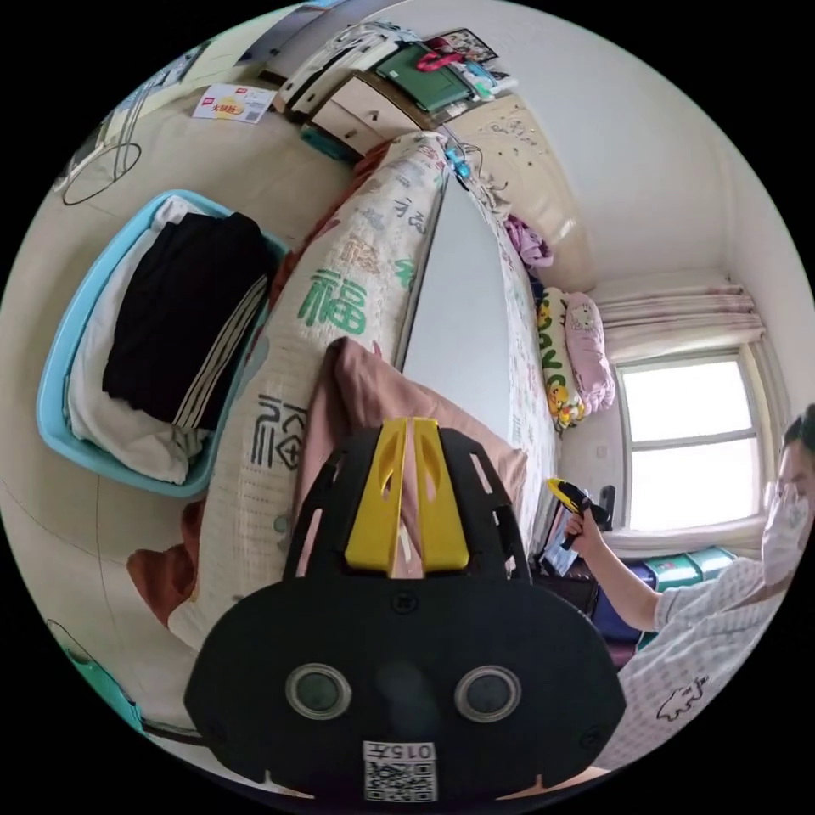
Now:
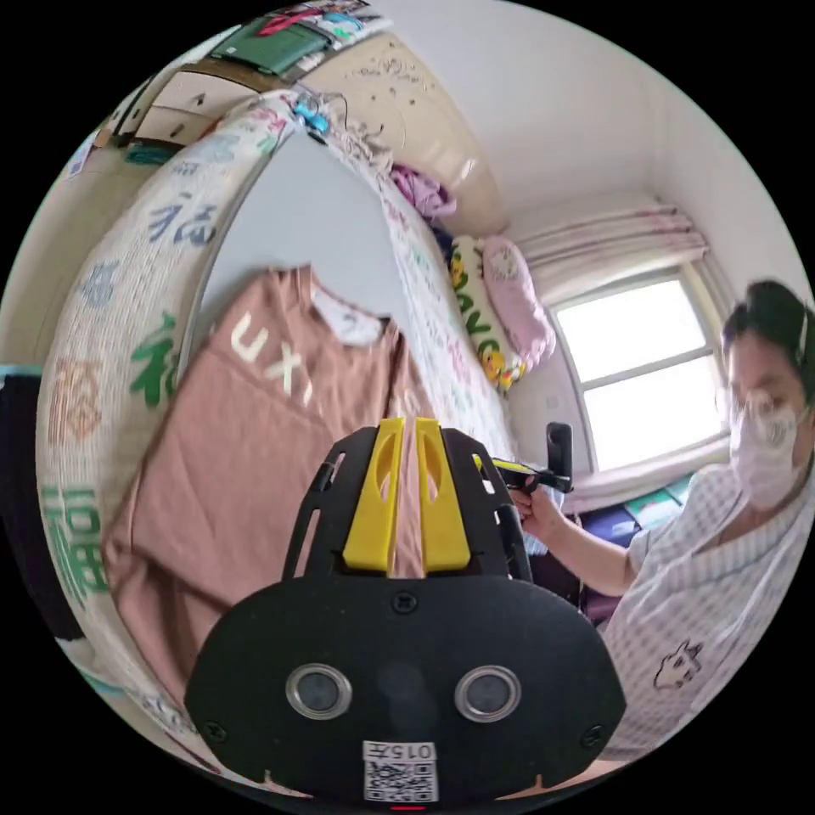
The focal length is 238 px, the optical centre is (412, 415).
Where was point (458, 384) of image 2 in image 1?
[529, 392]
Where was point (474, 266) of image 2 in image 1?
[558, 314]
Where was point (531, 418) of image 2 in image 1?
[579, 463]
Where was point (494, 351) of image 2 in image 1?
[560, 385]
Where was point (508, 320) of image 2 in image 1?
[577, 363]
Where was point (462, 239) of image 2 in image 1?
[552, 290]
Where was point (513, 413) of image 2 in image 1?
[564, 453]
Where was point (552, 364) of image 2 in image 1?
[608, 417]
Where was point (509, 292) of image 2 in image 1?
[583, 340]
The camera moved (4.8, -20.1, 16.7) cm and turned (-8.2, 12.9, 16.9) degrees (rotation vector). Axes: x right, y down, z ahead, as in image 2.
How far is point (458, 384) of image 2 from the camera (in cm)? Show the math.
Same point in image 1: (529, 392)
Lens distortion: too large to triangulate
Depth by eye ~ 66.9 cm
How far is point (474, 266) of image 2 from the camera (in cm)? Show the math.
Same point in image 1: (558, 314)
Lens distortion: too large to triangulate
Depth by eye ~ 105.0 cm
